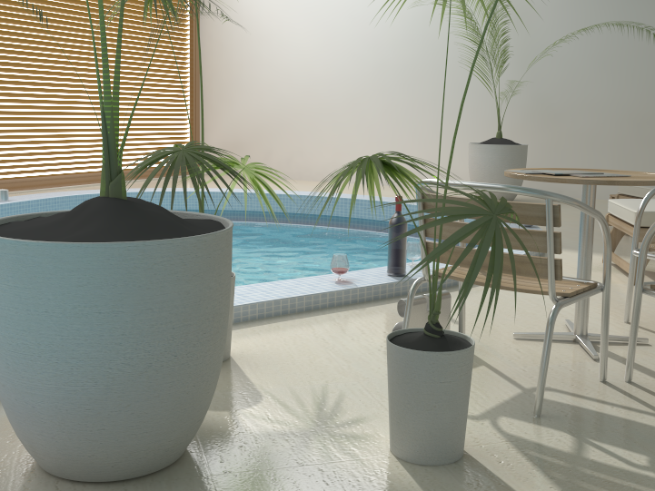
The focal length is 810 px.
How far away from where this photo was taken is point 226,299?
215 centimetres

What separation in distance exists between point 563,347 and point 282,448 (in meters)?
1.55

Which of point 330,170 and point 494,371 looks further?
point 330,170

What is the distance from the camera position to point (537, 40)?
961 centimetres

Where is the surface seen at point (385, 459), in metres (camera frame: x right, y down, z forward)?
(0.16, 0.59, 2.26)

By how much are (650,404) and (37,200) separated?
6408 millimetres

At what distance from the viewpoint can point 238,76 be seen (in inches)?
459

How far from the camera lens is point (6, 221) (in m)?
2.24

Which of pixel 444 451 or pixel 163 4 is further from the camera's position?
pixel 163 4

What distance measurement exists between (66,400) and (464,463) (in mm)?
1072

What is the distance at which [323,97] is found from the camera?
11054 mm

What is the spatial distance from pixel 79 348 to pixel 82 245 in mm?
245

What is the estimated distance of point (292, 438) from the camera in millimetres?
2387

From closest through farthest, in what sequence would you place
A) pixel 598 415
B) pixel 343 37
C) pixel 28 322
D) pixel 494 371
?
pixel 28 322
pixel 598 415
pixel 494 371
pixel 343 37

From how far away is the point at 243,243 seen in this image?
7432mm

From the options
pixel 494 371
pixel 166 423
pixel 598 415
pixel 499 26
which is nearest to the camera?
pixel 166 423

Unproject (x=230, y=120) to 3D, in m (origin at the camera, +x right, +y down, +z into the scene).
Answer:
(-1.43, -1.85, 11.82)

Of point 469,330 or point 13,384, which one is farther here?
point 469,330

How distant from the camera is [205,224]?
228cm

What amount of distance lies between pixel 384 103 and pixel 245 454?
28.8ft

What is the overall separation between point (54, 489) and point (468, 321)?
2.20 meters

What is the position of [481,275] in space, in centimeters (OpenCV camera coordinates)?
(57, 11, 302)

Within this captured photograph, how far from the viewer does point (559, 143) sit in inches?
381
